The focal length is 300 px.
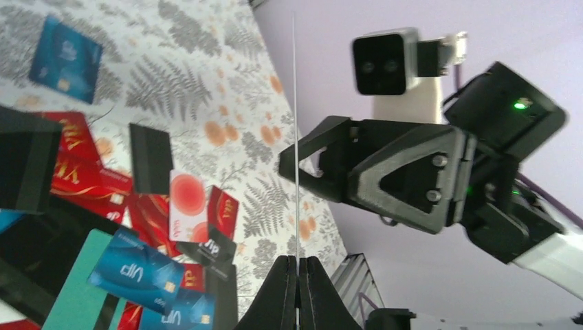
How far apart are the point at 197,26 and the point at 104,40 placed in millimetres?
202

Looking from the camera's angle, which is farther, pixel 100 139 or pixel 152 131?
pixel 152 131

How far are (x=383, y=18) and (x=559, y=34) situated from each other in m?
0.33

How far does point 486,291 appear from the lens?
0.65m

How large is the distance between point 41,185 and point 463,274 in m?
0.76

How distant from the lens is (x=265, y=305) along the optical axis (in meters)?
0.06

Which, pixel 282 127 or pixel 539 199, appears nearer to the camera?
pixel 539 199

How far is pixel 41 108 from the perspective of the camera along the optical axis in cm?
26.5

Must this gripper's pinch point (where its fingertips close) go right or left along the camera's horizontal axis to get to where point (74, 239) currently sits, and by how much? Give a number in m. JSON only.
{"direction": "left", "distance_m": 0.187}

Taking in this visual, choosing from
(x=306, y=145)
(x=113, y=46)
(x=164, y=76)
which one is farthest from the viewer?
(x=164, y=76)

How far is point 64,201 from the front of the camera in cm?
25.4

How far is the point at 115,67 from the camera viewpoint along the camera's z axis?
345mm

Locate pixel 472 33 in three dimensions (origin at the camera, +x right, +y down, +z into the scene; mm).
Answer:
(364, -265, 596)

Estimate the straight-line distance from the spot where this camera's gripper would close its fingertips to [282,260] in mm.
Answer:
12

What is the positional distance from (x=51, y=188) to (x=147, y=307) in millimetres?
137

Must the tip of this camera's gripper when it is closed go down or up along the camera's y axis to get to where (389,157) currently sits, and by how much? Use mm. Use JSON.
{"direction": "up", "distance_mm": 38}

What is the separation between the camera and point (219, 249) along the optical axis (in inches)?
14.94

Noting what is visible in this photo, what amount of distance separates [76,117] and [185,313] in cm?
22.5

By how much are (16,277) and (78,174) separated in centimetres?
9.2

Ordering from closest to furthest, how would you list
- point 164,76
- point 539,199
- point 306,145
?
point 306,145 < point 539,199 < point 164,76

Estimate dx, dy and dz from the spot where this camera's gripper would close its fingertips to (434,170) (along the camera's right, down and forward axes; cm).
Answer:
(8.2, -3.0, 8.1)

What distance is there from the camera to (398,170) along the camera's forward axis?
0.20m

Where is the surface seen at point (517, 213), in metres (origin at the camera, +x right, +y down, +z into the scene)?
(0.193, 0.042, 0.253)

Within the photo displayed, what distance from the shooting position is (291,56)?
775 mm

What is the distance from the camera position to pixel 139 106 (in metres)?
0.36

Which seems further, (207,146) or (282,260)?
(207,146)

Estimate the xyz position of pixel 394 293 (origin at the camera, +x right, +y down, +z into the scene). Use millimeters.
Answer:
(255, 326, 744)
